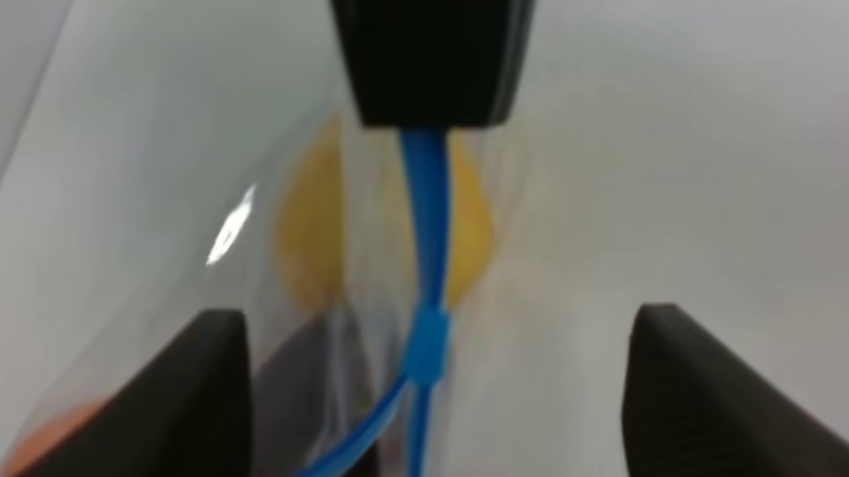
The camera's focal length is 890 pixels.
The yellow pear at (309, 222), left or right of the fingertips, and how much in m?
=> left: 0.045
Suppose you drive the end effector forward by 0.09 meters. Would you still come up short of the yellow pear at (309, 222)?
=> Yep.
